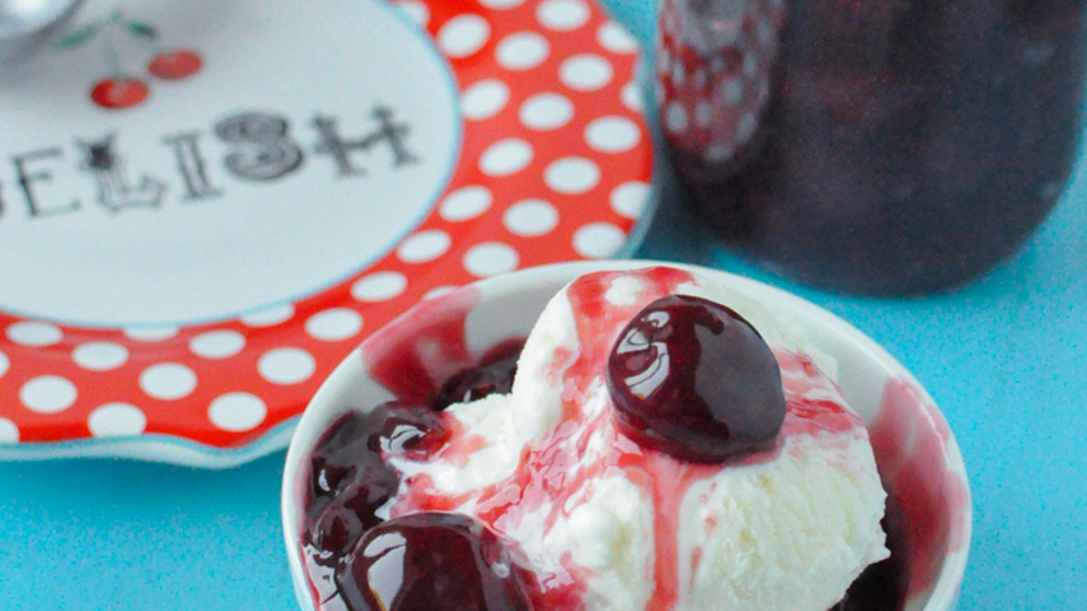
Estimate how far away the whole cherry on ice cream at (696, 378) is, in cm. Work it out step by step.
Endpoints: (607, 378), (781, 378)
Physical size ≈ 2.6 cm
Apparent size = 781 − 607 = 174 px
Focal length ≈ 3260 px
Distance = focal length × physical size / apparent size = 3260 × 2.6 / 174 = 48.7 cm
